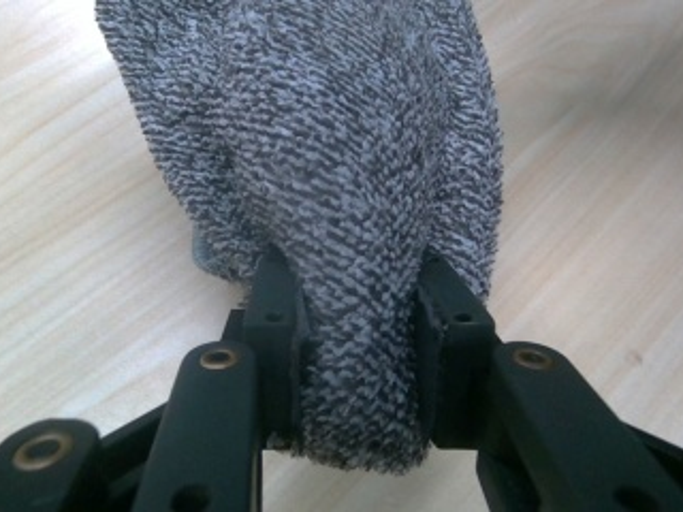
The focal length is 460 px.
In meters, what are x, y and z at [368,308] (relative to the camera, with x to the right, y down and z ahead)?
(0.005, 0.009, 0.082)

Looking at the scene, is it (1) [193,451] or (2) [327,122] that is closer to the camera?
(1) [193,451]

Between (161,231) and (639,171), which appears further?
(639,171)

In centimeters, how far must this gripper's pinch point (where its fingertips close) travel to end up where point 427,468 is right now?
7.4

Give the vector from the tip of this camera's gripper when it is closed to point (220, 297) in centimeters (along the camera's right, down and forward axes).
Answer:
(-4.3, 0.7, 4.6)

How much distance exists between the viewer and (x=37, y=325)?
0.148m

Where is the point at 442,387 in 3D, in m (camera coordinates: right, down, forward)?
(0.016, 0.021, 0.076)

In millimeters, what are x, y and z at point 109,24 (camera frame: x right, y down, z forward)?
(-53, -53, 101)

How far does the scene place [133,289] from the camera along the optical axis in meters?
0.157

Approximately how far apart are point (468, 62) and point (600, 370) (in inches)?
4.75

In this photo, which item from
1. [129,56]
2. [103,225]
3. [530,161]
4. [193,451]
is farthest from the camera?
[530,161]

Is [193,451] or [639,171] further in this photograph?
[639,171]

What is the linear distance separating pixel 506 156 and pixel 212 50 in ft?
0.454

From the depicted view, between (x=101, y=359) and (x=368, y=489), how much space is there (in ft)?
0.314

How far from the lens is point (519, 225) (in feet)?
0.610

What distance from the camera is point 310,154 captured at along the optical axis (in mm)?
83

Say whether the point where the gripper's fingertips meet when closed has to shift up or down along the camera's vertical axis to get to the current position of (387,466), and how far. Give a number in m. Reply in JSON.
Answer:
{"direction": "down", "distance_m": 0.032}

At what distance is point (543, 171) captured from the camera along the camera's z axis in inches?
7.75

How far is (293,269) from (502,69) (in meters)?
0.176

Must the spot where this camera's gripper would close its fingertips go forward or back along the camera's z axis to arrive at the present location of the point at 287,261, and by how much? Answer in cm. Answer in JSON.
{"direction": "back", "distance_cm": 2.5}

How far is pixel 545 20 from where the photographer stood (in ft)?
0.755

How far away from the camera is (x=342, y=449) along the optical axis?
3.31 inches

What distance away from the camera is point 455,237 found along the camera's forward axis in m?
0.100

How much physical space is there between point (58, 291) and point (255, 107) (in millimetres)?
115

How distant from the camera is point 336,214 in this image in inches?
3.28

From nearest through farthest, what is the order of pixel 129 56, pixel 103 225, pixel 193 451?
pixel 193 451 < pixel 129 56 < pixel 103 225

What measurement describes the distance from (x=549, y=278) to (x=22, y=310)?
18.9 cm
